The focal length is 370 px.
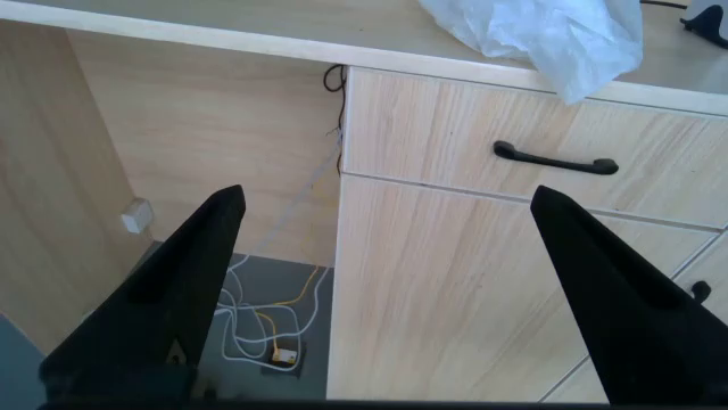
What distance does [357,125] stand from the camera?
0.385 meters

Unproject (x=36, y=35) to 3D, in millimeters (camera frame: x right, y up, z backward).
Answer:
(-700, 380, -812)

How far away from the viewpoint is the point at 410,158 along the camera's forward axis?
406 mm

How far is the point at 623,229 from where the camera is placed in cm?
43.6

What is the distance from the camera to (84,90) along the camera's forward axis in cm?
94.6

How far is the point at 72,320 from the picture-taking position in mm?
1051

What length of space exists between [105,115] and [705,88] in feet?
3.974

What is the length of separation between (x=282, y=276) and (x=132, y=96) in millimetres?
678

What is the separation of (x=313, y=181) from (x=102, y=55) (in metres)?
0.586

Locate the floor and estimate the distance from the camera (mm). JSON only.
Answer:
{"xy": [267, 330], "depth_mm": 1139}

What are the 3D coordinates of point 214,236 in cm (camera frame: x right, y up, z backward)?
(-3.9, -0.7, -10.0)

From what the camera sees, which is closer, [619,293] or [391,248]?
[619,293]

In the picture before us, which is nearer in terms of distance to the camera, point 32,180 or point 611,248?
point 611,248

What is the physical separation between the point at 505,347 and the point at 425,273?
0.240 metres

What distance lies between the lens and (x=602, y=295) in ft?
0.297

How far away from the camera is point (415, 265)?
20.71 inches

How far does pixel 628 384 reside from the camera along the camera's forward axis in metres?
0.082

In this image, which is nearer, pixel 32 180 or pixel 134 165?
pixel 32 180
